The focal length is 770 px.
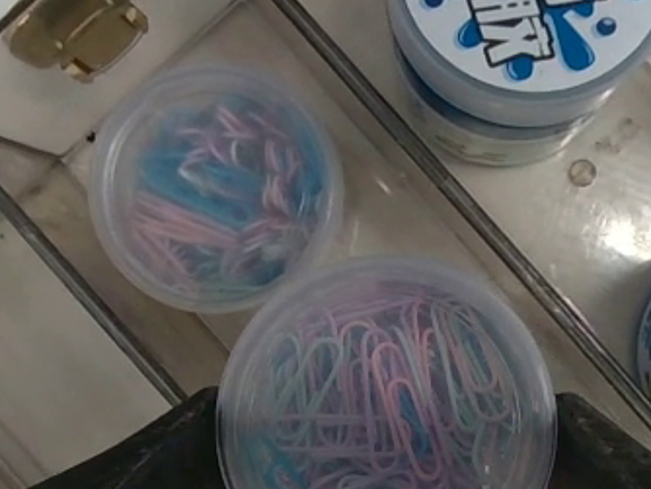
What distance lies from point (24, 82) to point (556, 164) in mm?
148

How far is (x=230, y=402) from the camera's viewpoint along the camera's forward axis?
0.436ft

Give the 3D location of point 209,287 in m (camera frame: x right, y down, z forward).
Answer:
(-0.028, 0.011, 0.194)

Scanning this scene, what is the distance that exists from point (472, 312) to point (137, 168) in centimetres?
10.2

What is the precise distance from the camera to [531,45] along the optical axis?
159 mm

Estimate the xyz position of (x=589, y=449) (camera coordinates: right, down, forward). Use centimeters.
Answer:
(3.8, 2.9, 10.4)

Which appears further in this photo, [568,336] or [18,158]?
[18,158]

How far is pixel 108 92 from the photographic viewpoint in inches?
9.26

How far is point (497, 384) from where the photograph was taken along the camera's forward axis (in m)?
0.13

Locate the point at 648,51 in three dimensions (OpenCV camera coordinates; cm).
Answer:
(6.8, -4.1, 15.8)

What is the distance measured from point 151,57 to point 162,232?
66 millimetres

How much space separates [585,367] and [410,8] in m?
0.10

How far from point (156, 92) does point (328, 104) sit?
6.2cm

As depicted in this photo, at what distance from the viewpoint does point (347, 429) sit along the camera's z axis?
0.13 meters

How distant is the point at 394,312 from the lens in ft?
0.43

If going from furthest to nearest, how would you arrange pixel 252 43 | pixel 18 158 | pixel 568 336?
pixel 252 43 > pixel 18 158 > pixel 568 336

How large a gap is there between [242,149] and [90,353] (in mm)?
92

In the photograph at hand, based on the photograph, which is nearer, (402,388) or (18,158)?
(402,388)

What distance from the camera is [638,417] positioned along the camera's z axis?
6.71 inches

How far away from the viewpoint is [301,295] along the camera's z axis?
0.446 feet

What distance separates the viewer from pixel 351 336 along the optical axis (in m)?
0.13

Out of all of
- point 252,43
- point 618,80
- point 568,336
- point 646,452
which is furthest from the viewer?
point 252,43

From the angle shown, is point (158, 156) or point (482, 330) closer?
point (482, 330)
